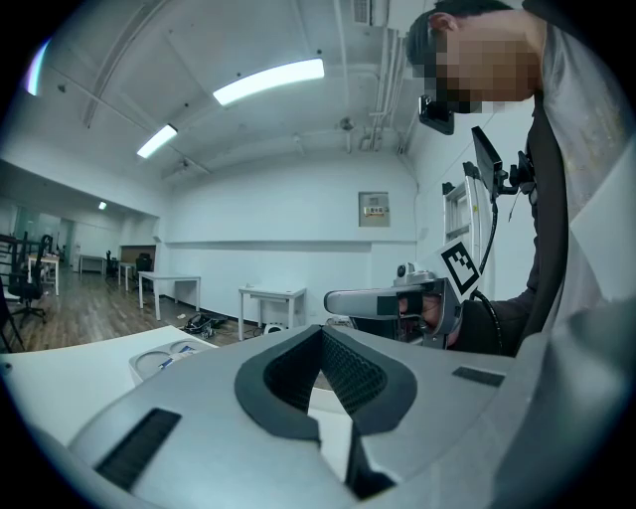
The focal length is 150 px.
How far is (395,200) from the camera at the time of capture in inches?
80.63

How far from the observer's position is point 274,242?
7.828 feet

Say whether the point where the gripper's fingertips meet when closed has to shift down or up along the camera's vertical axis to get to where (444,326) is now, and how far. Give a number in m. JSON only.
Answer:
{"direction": "down", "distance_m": 0.024}

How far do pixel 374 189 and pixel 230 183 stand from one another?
105.50 inches

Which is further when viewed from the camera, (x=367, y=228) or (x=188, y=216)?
(x=188, y=216)

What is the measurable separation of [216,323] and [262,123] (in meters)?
3.318

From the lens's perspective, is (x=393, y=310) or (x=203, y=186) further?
(x=203, y=186)

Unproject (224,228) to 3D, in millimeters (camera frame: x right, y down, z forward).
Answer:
(-1787, -436, 2487)

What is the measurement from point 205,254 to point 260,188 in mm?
1738

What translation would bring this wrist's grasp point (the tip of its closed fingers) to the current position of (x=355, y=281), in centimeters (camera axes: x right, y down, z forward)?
(49.1, 38.4, 201.6)

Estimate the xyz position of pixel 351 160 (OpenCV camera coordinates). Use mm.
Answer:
(498, -1496, 2222)

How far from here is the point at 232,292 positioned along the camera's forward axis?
95.13 inches

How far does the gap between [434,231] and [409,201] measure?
26.51 inches

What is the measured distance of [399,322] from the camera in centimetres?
14.6

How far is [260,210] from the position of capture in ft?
7.830

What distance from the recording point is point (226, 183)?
259.5 cm

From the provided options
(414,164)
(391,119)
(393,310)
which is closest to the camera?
(393,310)

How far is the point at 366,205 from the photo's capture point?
2.116 m

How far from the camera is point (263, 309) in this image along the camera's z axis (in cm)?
229.2

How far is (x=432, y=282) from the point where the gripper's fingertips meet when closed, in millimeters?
120

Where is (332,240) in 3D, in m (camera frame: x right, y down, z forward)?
(0.166, -0.167, 2.144)

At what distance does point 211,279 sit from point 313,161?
2890mm

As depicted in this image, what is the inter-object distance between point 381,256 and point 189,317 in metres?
3.365

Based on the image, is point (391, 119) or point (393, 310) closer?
point (393, 310)

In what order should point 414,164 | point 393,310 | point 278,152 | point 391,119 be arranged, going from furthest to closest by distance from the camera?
point 278,152 → point 414,164 → point 391,119 → point 393,310

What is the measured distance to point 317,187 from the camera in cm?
226.2

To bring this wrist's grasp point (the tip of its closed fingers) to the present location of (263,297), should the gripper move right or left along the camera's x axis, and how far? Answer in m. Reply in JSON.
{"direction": "left", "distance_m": 0.716}
